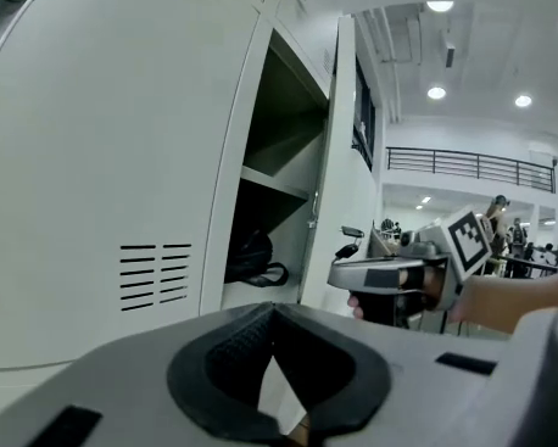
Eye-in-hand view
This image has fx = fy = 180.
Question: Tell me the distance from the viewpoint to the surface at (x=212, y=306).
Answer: approximately 208 millimeters

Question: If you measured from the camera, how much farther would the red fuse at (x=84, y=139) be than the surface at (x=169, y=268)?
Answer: not in frame

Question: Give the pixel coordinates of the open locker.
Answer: (x=277, y=134)

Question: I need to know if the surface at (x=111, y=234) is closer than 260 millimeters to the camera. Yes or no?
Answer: yes

